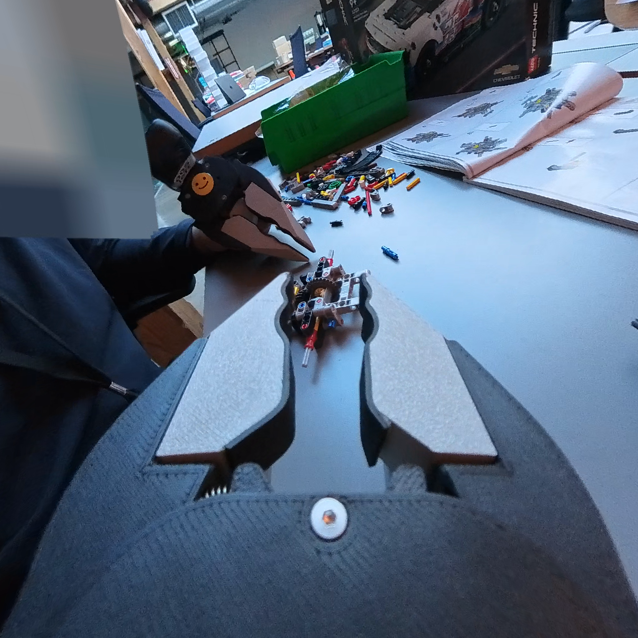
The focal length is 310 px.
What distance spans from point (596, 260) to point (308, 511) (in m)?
0.245

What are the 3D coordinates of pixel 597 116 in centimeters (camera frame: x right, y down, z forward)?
(29.4, -21.5, 30.6)

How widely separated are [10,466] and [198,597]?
26.5cm

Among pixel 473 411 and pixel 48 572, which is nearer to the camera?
pixel 48 572

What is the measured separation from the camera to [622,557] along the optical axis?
0.362ft

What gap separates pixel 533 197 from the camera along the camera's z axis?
0.260 meters

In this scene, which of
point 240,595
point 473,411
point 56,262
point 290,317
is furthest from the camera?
point 56,262

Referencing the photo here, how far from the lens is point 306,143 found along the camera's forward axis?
58.4cm

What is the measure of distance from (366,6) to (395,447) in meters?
0.851

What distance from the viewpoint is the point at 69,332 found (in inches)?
10.92

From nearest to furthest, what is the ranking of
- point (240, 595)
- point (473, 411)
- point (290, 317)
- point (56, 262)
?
point (240, 595), point (473, 411), point (290, 317), point (56, 262)

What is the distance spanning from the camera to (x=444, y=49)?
53.4cm

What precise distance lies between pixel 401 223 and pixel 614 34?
55.1 cm

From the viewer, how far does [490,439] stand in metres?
0.066

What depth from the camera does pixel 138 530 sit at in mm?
54

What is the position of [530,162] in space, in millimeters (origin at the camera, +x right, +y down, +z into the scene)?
(212, -157, 294)

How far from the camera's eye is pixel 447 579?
44mm

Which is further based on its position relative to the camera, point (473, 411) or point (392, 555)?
point (473, 411)

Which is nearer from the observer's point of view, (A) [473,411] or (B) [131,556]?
(B) [131,556]

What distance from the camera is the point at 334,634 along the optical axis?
0.041 m

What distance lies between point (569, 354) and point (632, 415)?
3.8 centimetres

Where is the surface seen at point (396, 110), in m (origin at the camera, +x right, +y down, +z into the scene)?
(0.151, -0.403, 0.570)

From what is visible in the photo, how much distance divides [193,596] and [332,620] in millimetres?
19
